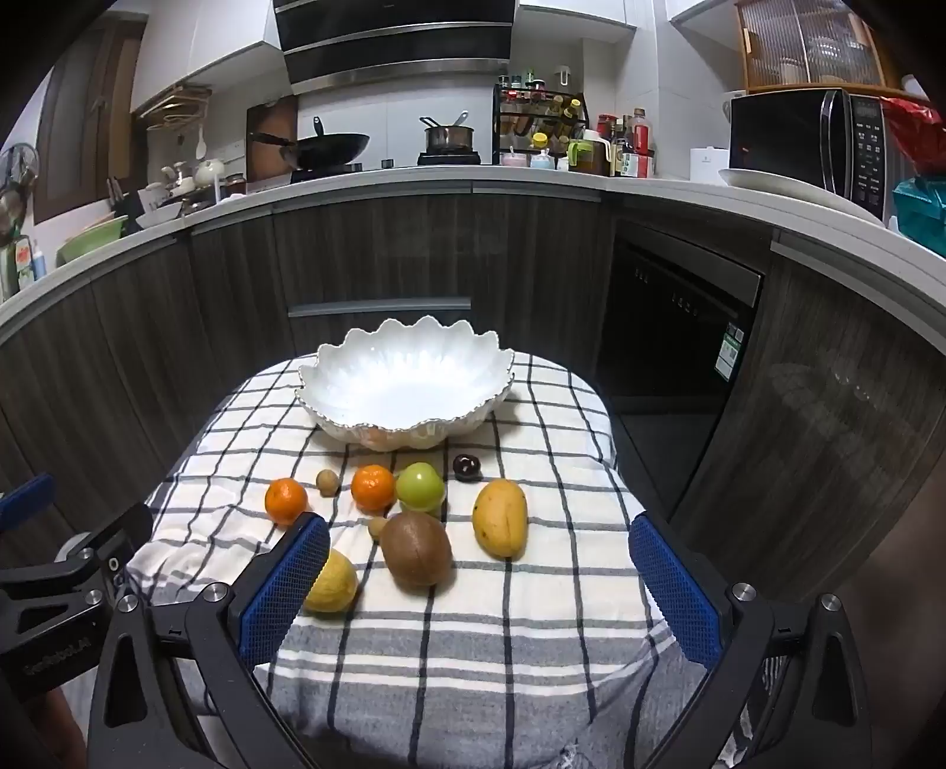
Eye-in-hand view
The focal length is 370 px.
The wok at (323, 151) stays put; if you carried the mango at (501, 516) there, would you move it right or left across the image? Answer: Left
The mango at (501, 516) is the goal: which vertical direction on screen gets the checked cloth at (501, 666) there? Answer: Up
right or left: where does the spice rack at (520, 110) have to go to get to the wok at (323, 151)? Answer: Left
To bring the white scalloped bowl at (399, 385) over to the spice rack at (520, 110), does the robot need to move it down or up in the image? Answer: Up
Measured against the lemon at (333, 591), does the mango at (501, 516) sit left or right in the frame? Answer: Right
